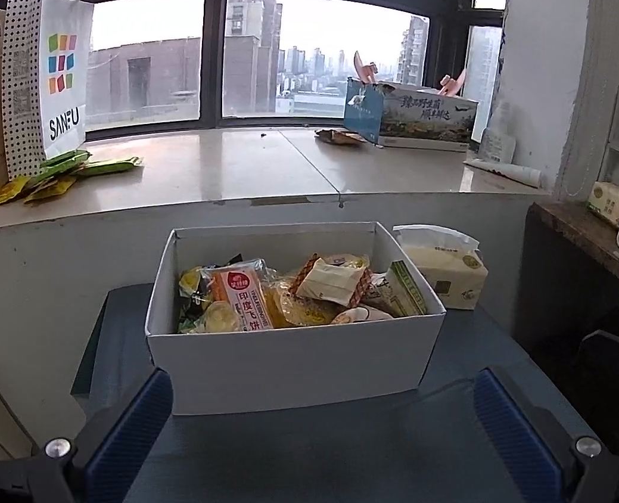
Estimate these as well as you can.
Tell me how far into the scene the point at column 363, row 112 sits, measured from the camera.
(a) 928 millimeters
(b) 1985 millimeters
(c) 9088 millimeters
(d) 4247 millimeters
(a)
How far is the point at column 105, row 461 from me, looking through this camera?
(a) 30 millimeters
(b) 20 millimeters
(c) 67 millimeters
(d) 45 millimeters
(c)
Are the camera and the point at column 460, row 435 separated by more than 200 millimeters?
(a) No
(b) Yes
(b)
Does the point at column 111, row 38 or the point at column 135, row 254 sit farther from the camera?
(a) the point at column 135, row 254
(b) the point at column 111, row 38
(b)
